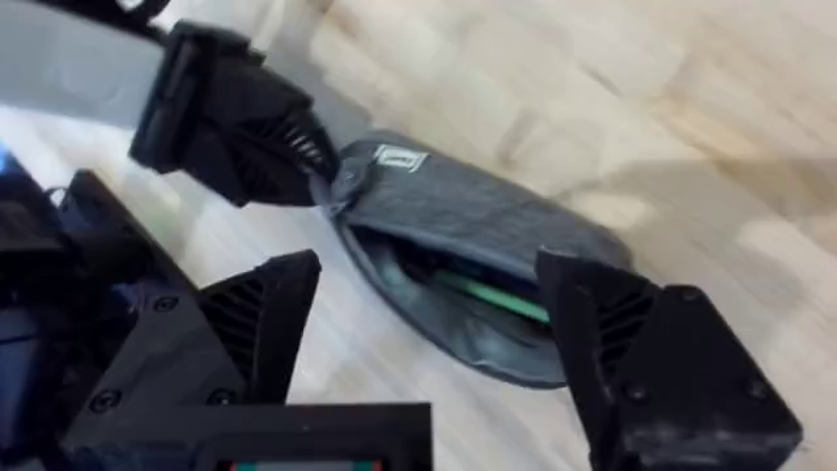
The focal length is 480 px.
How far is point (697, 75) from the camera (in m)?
0.303
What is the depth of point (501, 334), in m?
0.321
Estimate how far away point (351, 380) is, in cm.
42.3
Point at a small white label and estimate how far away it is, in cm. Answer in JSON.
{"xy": [394, 156], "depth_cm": 33.3}
